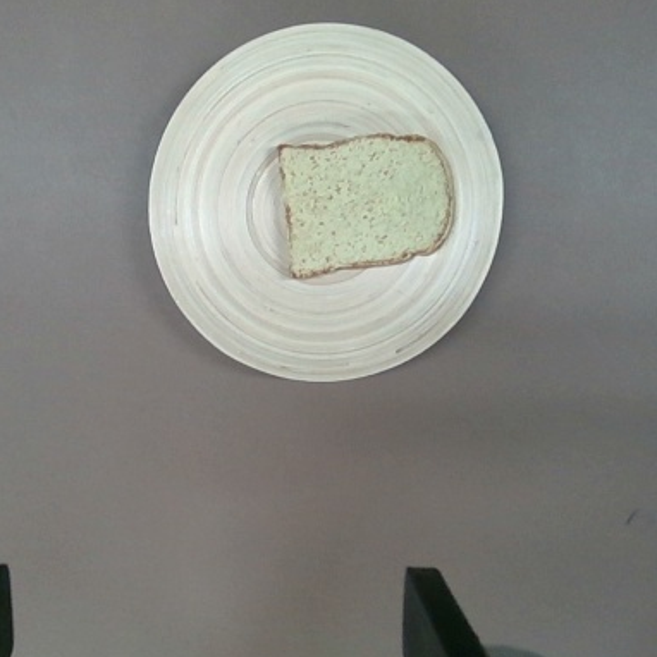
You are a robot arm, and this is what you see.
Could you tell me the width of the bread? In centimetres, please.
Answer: Approximately 14.0 cm.
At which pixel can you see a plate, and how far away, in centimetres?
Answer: 212,264, 60.6 cm
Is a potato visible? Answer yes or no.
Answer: no
